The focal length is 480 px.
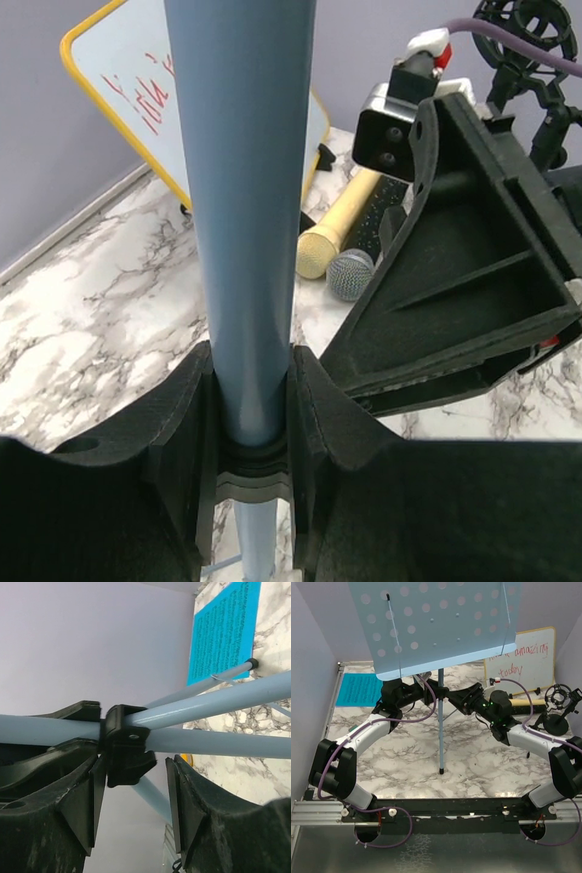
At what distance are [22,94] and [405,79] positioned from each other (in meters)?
0.415

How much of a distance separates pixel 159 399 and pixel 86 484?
52mm

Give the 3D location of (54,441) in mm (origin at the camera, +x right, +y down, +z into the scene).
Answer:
(-200, 127, 392)

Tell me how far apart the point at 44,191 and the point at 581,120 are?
0.548 m

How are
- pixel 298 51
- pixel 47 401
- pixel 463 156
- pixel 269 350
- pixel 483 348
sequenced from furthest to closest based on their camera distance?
pixel 47 401
pixel 463 156
pixel 483 348
pixel 269 350
pixel 298 51

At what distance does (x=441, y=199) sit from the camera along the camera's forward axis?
17.2 cm

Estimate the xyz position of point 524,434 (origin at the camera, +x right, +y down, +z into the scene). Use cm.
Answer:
(20.5, 12.6, 41.9)

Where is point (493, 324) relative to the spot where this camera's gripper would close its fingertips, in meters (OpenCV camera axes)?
(0.077, -0.010, 0.008)

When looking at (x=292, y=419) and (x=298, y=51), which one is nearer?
(x=298, y=51)

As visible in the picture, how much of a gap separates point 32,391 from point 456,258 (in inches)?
15.78

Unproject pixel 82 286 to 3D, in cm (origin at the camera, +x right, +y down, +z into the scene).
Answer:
(-22.7, -0.5, 50.8)

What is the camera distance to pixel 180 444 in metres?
0.082

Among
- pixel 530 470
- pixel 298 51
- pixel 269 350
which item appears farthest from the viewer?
pixel 269 350

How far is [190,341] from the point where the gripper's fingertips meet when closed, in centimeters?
33.2

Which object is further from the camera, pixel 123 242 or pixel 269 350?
pixel 123 242

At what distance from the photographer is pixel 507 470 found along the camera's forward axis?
3.3 centimetres

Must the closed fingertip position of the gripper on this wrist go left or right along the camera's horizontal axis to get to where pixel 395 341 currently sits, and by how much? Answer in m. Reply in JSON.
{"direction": "right", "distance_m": 0.045}

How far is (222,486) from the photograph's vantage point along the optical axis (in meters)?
0.131

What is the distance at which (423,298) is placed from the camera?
0.158 metres

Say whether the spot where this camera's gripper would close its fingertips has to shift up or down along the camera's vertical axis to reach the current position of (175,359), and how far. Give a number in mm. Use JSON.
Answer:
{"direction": "down", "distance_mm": 45}

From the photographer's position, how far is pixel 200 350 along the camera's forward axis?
0.133 m

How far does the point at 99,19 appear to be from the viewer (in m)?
0.382

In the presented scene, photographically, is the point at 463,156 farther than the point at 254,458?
Yes

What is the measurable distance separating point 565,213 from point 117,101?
341mm

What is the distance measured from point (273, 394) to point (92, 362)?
38.2 centimetres

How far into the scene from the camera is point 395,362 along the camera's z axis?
15.1 centimetres

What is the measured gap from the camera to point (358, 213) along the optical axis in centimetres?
56.9
